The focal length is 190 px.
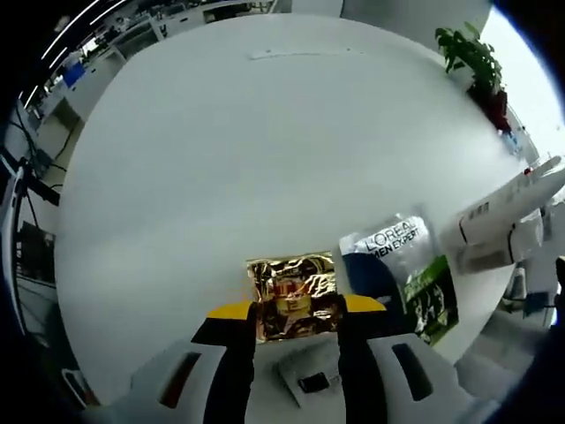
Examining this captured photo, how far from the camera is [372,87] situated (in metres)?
0.242

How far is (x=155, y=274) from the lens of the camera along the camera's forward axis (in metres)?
0.135

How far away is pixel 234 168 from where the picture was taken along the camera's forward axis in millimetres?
174

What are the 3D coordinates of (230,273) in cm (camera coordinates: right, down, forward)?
(-4.5, 5.0, 14.1)

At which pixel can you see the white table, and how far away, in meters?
(247, 150), 0.181 meters

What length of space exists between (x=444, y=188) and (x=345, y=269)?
0.181 metres

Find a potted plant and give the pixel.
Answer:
(477,63)

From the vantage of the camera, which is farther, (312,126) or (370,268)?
(312,126)

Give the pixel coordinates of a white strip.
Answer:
[300, 53]

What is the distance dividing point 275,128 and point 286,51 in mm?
245

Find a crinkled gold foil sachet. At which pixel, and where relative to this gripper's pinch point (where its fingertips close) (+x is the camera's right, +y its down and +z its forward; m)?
(293,296), offset (0.007, 0.002, -0.016)

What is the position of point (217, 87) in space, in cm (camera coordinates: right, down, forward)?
(-10.3, -18.6, 22.3)

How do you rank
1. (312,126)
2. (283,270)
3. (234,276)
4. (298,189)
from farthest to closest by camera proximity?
(312,126)
(298,189)
(234,276)
(283,270)

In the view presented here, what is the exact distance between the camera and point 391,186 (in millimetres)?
174

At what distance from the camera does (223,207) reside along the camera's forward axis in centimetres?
16.0

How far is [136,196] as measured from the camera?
159mm

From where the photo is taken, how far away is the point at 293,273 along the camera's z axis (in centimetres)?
11.8

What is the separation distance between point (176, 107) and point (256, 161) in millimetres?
172

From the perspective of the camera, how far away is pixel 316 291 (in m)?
0.111

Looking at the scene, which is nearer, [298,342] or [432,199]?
[298,342]

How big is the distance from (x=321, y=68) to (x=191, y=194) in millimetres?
294
